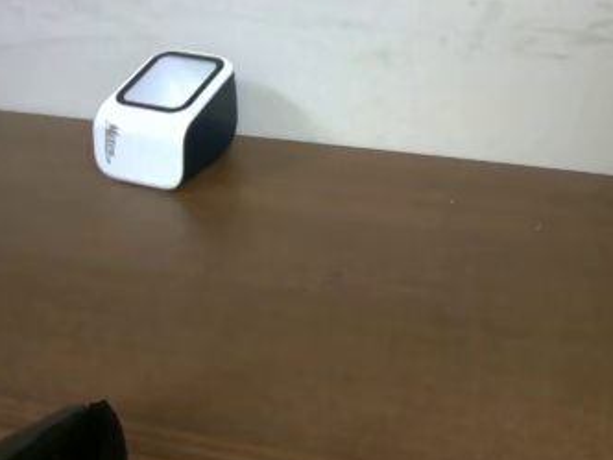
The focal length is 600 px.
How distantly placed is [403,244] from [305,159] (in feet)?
0.58

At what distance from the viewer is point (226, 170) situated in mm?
583

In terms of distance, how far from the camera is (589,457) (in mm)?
286

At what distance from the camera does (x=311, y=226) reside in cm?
49.2

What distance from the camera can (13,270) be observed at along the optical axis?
0.45m

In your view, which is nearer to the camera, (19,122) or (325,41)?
(325,41)

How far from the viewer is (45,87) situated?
2.272ft

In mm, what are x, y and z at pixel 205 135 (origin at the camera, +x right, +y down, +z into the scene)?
(-87, -85, 557)

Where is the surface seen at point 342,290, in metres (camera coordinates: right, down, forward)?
(0.026, 0.042, 0.415)

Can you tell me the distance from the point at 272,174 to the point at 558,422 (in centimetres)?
35.1

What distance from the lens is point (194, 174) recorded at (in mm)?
559

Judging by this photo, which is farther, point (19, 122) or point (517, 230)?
point (19, 122)

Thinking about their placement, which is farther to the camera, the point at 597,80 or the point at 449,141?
the point at 449,141

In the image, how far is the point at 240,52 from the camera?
614 millimetres

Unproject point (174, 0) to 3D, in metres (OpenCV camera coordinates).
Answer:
(-0.125, -0.223, 0.606)

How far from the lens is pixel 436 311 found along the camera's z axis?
1.291 ft

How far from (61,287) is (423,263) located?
9.79 inches

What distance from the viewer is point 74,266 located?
0.45 meters

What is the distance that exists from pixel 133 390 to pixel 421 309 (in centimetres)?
18.0

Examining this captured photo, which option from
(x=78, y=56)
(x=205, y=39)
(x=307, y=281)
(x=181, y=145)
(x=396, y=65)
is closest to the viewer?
(x=307, y=281)

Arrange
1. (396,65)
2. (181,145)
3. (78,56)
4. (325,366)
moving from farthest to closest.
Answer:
(78,56), (396,65), (181,145), (325,366)

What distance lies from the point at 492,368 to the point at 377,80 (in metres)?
0.34

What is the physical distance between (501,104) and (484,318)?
27.0 centimetres
